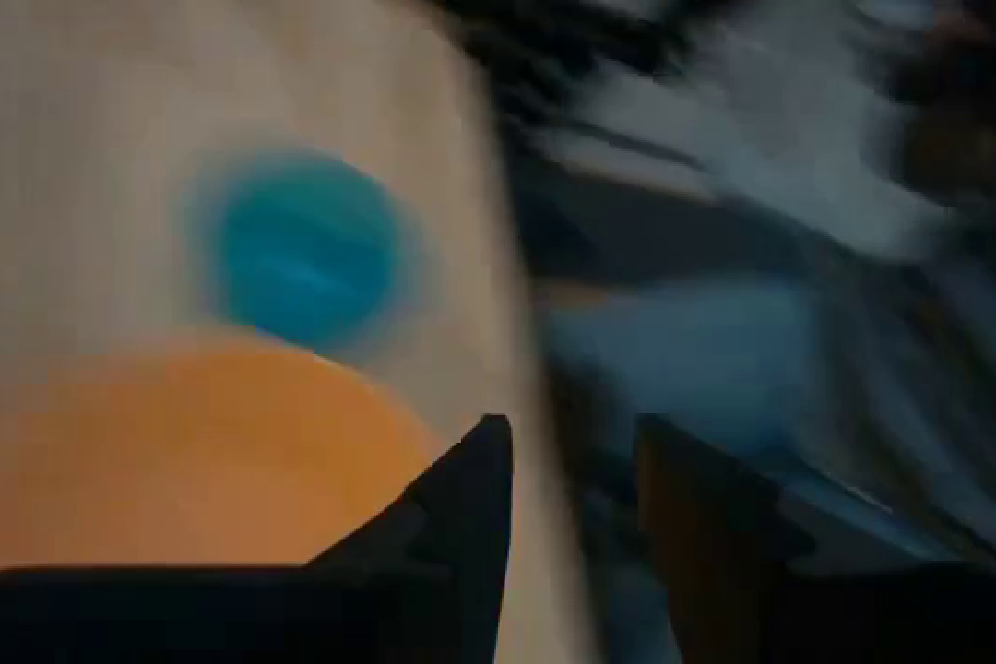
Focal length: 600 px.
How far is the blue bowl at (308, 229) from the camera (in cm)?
34.4
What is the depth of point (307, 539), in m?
0.229
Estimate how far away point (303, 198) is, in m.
0.378
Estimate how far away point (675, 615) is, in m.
0.086
